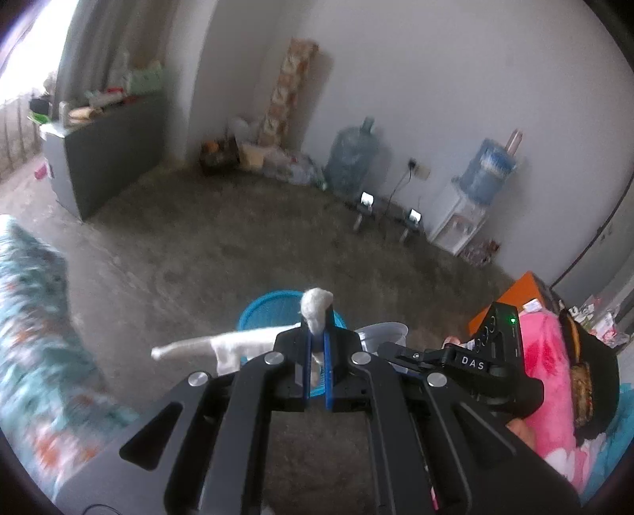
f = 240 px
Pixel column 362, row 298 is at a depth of 945 mm.
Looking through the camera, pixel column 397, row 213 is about 1524 mm away.
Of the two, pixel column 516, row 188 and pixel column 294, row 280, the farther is pixel column 516, row 188.
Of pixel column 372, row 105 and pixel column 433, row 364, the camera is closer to pixel column 433, row 364.
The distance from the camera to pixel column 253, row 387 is 64 mm.
